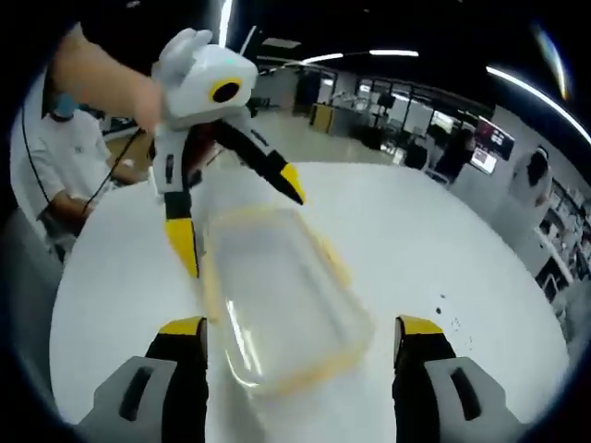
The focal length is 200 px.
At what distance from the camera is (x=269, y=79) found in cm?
409.9

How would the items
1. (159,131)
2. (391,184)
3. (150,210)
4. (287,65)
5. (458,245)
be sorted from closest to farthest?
(159,131) → (150,210) → (458,245) → (391,184) → (287,65)

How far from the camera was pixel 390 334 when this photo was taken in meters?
0.19

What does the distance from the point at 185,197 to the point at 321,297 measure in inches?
7.12

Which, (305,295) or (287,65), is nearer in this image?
(305,295)

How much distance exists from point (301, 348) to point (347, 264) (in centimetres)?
13.8

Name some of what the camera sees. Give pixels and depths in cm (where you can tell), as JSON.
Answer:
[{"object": "white shirt", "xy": [66, 157]}, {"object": "container", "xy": [282, 300], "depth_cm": 21.2}]

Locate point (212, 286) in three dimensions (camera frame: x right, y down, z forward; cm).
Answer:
(-10.1, 7.1, 20.8)

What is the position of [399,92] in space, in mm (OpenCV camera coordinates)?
(2541, -3388, 3585)

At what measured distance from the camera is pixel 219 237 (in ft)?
0.90

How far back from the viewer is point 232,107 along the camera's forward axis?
5.44 inches

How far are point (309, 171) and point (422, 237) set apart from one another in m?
0.33

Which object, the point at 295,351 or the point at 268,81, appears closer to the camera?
the point at 295,351

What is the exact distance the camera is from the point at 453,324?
0.631 feet

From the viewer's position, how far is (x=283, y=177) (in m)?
0.20

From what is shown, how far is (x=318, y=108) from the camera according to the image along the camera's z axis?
13.318 ft

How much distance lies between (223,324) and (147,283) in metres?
0.12

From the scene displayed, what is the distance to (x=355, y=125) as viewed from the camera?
411.7 cm
